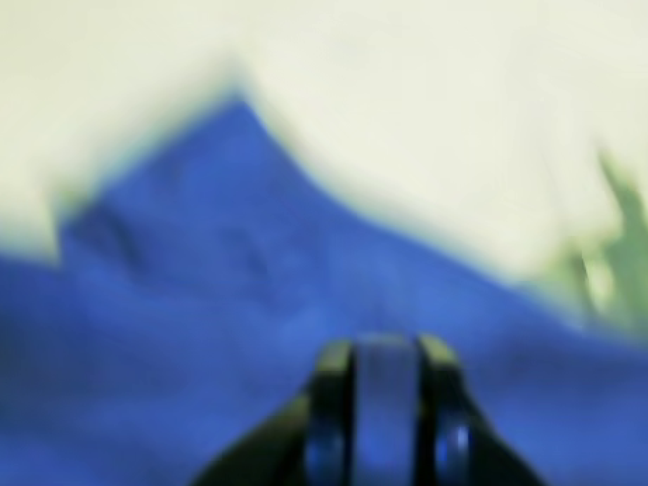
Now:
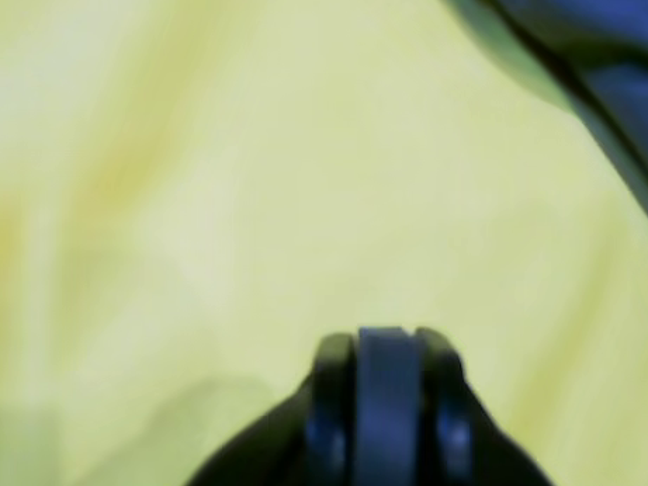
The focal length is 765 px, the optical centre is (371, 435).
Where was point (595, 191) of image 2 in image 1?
out of view
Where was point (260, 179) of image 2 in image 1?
out of view
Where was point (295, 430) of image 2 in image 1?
on the gripper
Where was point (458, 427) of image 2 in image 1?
on the gripper
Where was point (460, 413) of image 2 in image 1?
on the gripper
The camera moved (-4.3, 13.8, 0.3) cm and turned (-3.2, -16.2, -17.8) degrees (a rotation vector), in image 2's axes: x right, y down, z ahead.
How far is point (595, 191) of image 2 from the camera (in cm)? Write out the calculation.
Match in image 1: out of view, so can't triangulate
Estimated depth ≈ 20.6 cm
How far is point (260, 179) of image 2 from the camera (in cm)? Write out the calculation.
Match in image 1: out of view, so can't triangulate
Estimated depth ≈ 18.3 cm
